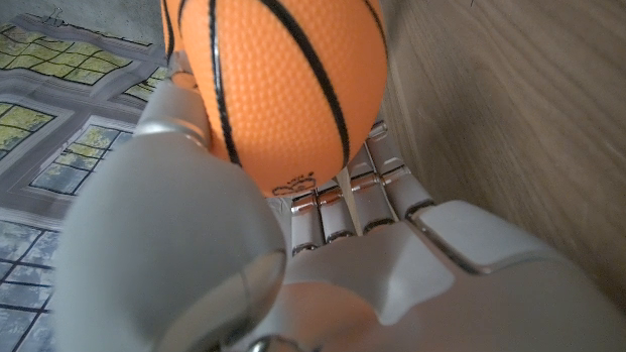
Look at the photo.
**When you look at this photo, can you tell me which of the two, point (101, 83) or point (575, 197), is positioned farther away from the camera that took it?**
point (101, 83)

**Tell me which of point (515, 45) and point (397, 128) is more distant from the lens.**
point (397, 128)

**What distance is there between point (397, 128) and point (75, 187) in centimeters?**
58.5

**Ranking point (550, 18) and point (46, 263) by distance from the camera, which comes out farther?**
point (46, 263)

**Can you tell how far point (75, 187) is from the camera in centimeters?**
42.0

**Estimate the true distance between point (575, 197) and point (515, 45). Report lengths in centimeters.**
11.7

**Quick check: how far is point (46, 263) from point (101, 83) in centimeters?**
43.3

